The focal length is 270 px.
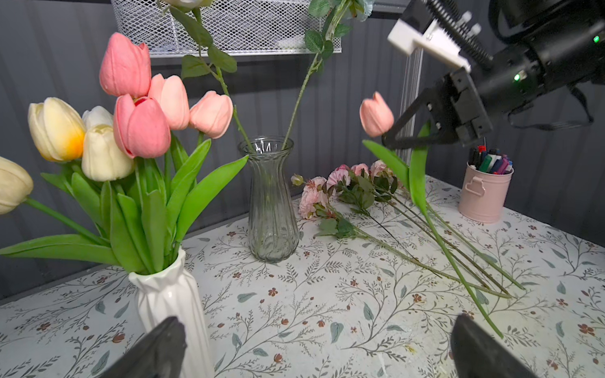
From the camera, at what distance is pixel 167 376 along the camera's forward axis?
0.295 feet

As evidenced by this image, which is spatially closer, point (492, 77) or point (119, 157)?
point (119, 157)

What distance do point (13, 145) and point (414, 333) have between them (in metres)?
0.67

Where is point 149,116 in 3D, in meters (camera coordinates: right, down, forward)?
(-0.115, -0.052, 0.211)

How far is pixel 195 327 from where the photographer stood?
0.32 metres

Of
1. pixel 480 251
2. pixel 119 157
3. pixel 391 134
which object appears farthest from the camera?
pixel 480 251

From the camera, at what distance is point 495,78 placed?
0.24 meters

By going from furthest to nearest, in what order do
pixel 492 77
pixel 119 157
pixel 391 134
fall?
pixel 391 134
pixel 492 77
pixel 119 157

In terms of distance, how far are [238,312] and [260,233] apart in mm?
127

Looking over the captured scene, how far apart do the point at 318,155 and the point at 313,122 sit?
0.09 m

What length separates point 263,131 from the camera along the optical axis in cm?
66.4

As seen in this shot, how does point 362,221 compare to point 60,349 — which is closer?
point 60,349

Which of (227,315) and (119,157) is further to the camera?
(227,315)

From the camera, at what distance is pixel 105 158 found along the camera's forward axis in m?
0.22

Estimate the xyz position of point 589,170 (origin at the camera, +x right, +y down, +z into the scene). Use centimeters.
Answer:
(63.4, -3.9, 56.9)

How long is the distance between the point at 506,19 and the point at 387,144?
15.4cm

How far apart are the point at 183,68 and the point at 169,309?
245 mm

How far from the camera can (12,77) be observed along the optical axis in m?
0.42

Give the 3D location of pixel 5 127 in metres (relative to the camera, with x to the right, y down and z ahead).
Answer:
(-0.454, -0.089, 0.436)

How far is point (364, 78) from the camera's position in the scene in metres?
0.78

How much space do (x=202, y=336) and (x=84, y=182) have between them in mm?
203

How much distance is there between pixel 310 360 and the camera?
14.95 inches

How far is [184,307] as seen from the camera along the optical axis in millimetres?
294
